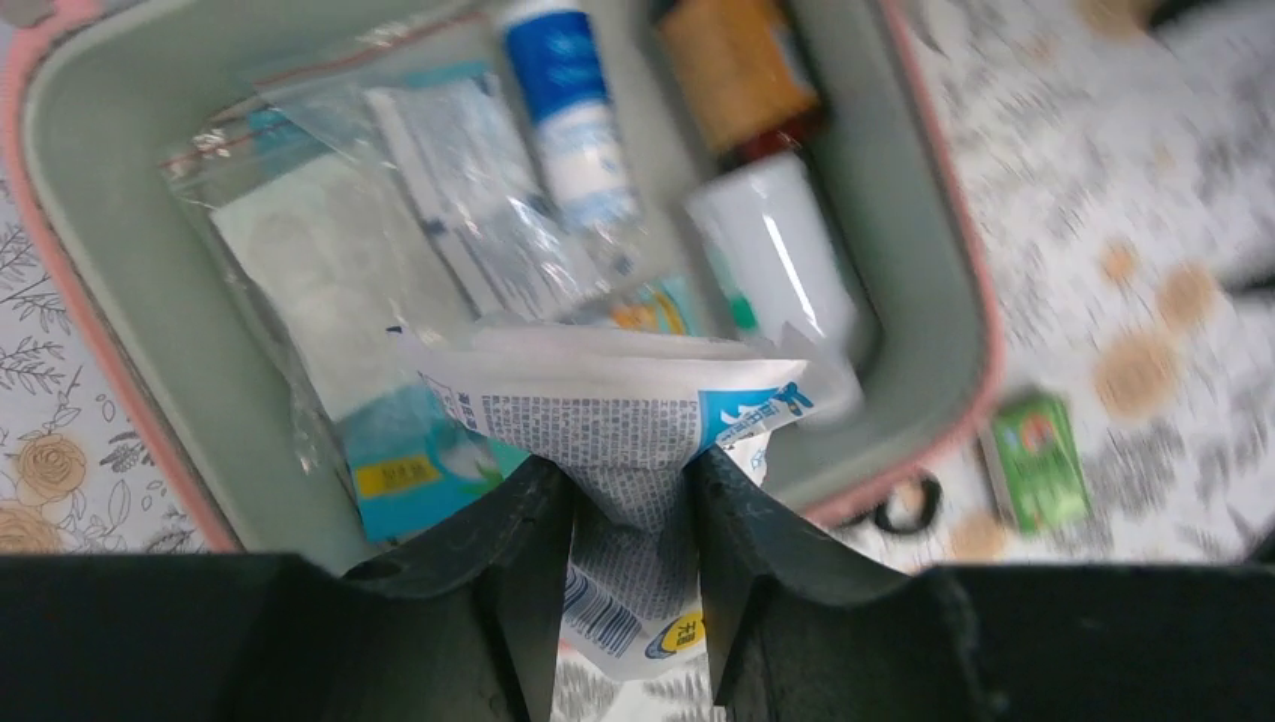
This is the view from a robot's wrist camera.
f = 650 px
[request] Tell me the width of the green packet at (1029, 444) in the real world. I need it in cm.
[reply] 3.8
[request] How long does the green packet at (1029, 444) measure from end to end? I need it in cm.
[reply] 6.1
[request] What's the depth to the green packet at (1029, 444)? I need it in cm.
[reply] 28.4
